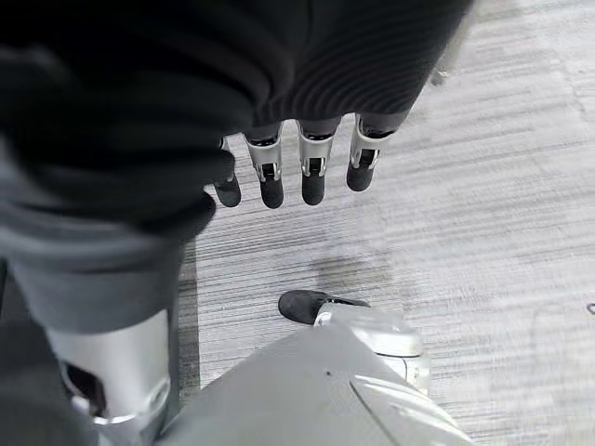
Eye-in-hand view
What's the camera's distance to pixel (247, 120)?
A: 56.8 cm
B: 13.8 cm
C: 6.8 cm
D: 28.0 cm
C

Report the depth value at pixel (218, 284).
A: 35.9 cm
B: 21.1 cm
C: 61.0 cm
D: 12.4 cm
C

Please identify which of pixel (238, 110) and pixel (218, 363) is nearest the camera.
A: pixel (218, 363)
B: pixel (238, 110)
B

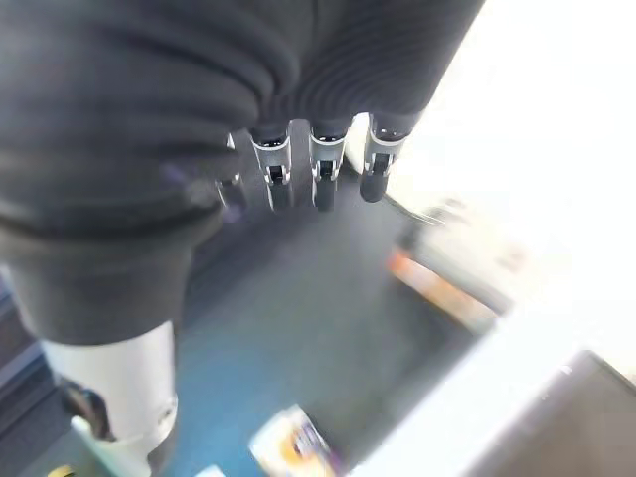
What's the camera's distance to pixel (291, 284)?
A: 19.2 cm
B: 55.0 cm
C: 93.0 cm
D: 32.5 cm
B

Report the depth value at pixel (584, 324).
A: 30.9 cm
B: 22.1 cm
B

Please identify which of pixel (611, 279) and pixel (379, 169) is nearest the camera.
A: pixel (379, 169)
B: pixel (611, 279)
A

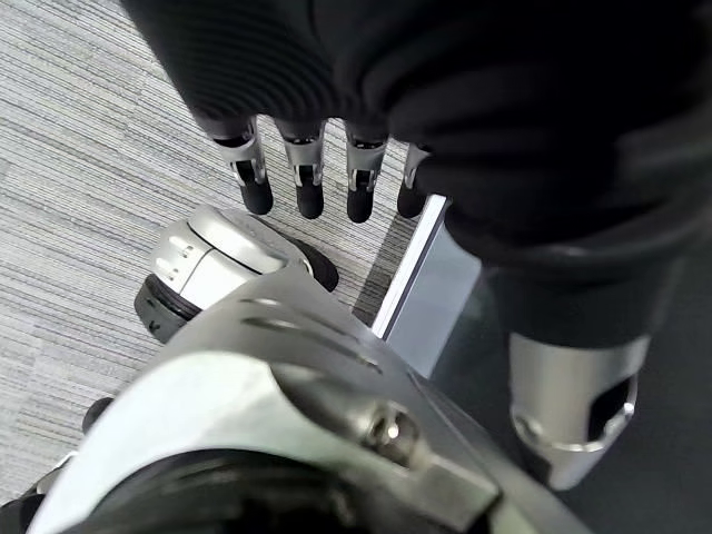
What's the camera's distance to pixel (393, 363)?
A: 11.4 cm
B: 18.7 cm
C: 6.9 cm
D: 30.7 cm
A

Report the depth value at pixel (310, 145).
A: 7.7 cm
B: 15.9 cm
B

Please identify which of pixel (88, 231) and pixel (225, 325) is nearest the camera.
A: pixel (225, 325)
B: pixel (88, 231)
A

